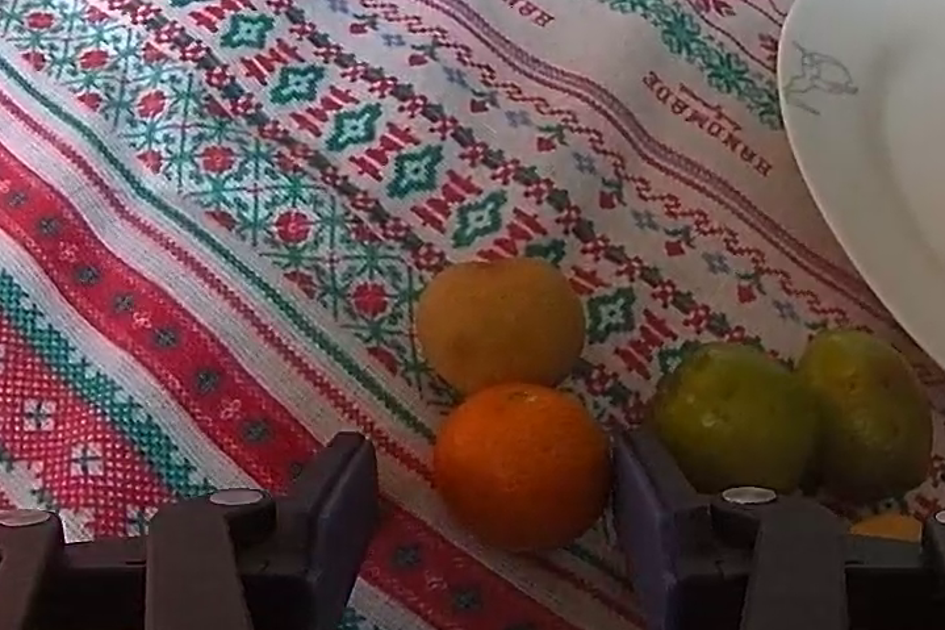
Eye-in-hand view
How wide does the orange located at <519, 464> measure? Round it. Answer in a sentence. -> The physical width of the orange located at <519, 464> comes out to 3 centimetres.
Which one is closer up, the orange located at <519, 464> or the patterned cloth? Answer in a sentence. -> Between the patterned cloth and the orange located at <519, 464>, the nearer to the camera turns out to be the orange.
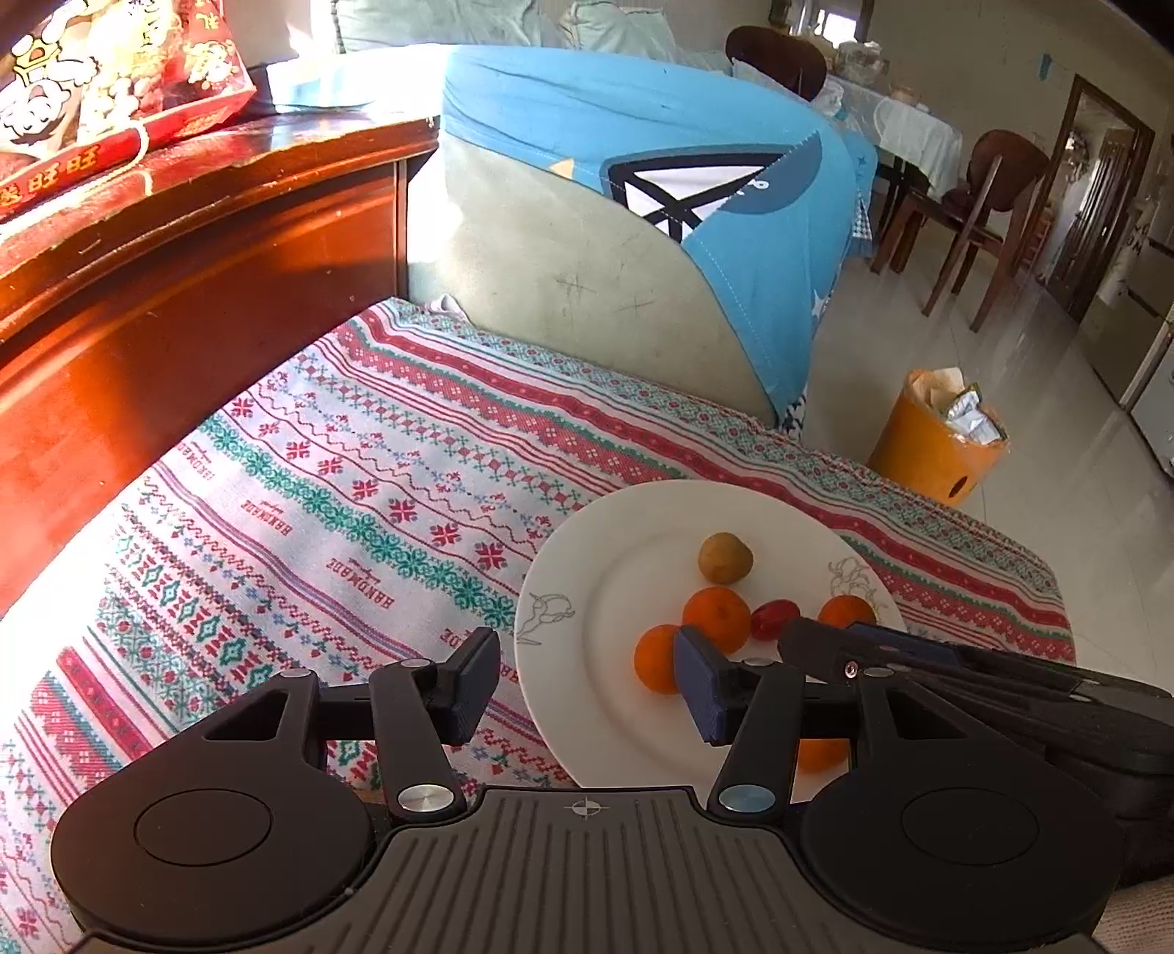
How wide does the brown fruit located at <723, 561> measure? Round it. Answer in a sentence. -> The physical width of the brown fruit located at <723, 561> comes out to 3 centimetres.
